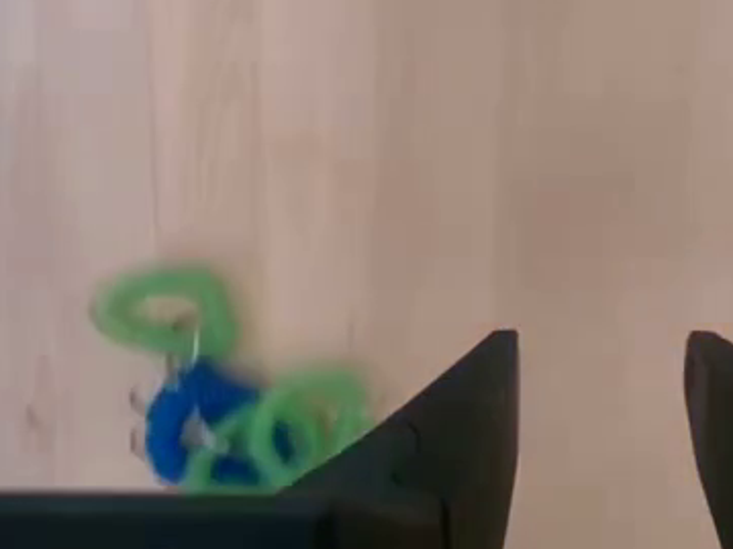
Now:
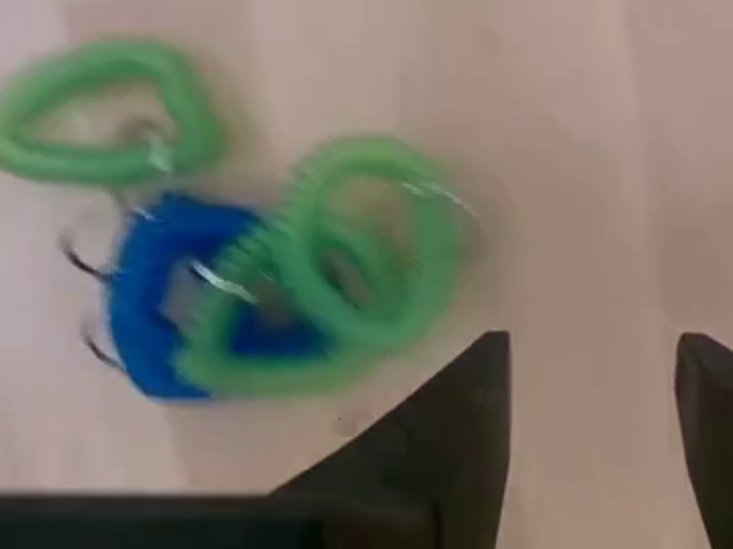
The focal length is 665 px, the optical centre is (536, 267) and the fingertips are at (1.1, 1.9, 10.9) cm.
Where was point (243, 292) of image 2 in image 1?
[223, 446]
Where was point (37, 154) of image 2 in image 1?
[126, 326]
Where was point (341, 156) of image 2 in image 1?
[300, 378]
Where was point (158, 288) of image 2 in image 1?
[179, 427]
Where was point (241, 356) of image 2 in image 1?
[216, 482]
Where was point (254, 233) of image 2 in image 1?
[239, 411]
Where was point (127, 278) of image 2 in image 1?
[160, 416]
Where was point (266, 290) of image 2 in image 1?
[238, 446]
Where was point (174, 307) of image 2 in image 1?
[186, 440]
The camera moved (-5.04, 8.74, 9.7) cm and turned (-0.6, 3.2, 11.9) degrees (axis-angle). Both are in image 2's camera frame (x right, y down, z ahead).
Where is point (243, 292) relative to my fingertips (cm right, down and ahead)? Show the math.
Match in image 1: (223, 446)
Lens distortion: small
With the camera's turn undone = (223, 446) rotated by (0.6, -3.2, -11.9) degrees = (222, 509)
Disparity in y = 509 - 292 = 217 px
Pixels from centre = 509 - 267 = 242 px
Depth = (focal length * move down - pixels from centre * move ahead) / disparity = (665 * 8.74 - 242 * 9.7) / 217 = (5812.1 - 2347.4) / 217 = 3464.7 / 217 = 16.0 cm
Right of the camera = (x - centre x) * depth / focal length = (243 - 536) * 16.0 / 665 = -7.0 cm
Down from the camera = (y - centre y) * depth / focal length = (292 - 267) * 16.0 / 665 = 0.6 cm
From the fingertips = (right, down, depth) - fingertips = (-7.0, 0.6, 16.0) - (1.1, 1.9, 10.9) = (-8.1, -1.3, 5.1) cm
Would closing now pinch that exact spot? no
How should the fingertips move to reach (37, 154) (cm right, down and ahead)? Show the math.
Match in image 1: (126, 326)
Lens distortion: small
With the camera's turn undone = (126, 326) rotated by (0.6, -3.2, -11.9) degrees = (95, 411)
Disparity in y = 411 - 154 = 257 px
Pixels from centre = 411 - 267 = 144 px
Depth = (focal length * move down - pixels from centre * move ahead) / disparity = (665 * 8.74 - 144 * 9.7) / 257 = (5812.1 - 1396.8) / 257 = 4415.3 / 257 = 17.2 cm
Right of the camera: about -13.1 cm
Down from the camera: about -3.0 cm
From the fingertips = (right, down, depth) - fingertips = (-13.1, -3.0, 17.2) - (1.1, 1.9, 10.9) = (-14.2, -4.9, 6.3) cm
Would closing now pinch that exact spot? no
